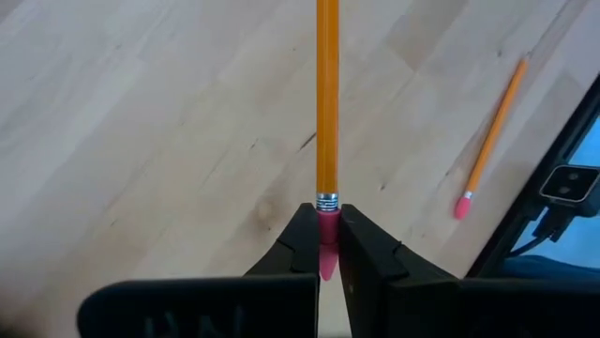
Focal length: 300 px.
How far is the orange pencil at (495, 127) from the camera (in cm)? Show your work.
Physical span: about 19.8 cm
Edges: (458, 218), (525, 57)
Span in pixels = sqrt((525 - 458)^2 + (218 - 57)^2) = 174 px
Distance from the camera = focal length * physical span / span in pixels = 300 * 19.8 / 174 = 34.1 cm
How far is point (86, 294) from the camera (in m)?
0.245
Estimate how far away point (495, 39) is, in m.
0.329
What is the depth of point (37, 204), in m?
0.235
